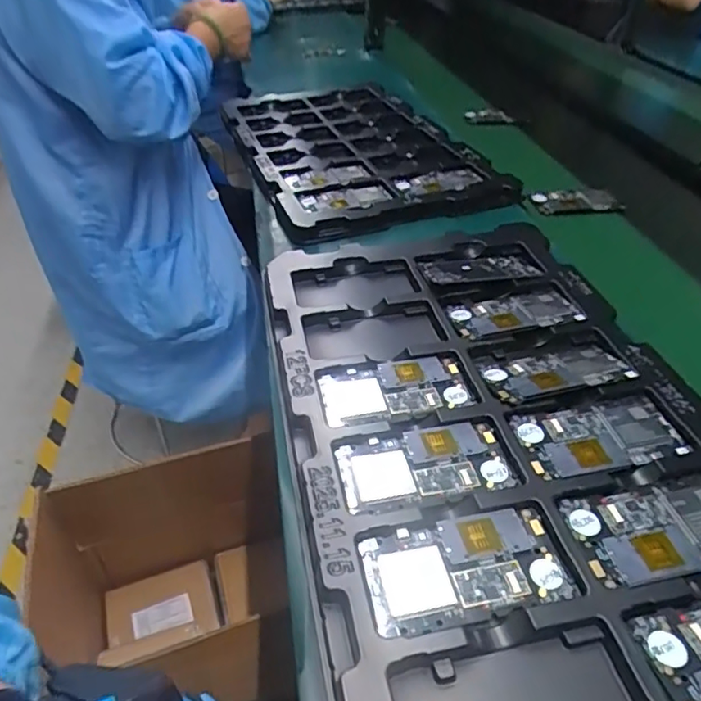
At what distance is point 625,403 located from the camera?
47.1 centimetres

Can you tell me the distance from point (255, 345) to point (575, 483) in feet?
2.43

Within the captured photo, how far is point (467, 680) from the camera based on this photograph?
31.9 cm

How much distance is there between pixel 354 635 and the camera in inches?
12.86

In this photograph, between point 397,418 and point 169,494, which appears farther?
point 169,494

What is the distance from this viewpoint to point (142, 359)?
3.557ft

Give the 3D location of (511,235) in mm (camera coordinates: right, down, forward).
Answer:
(195, -140, 684)

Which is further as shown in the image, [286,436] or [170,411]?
[170,411]

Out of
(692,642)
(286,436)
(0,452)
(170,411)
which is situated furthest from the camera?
(0,452)

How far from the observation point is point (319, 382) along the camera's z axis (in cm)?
49.8

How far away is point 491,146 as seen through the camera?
119.6cm

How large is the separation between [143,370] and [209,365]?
0.442 feet

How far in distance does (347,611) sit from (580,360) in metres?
0.31

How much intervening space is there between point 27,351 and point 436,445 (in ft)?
4.71

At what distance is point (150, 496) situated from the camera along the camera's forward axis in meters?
0.82

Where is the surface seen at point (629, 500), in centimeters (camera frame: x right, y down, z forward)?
(19.8, 10.7, 40.0)

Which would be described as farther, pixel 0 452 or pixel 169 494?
pixel 0 452

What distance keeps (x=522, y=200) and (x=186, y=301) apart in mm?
582

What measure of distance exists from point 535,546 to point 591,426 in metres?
0.13

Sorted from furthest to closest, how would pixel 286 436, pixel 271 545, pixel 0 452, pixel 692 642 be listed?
pixel 0 452, pixel 271 545, pixel 286 436, pixel 692 642

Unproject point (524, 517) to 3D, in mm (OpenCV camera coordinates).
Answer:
(120, 116, 389)

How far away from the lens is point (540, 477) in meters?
0.41

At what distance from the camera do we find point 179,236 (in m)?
1.01
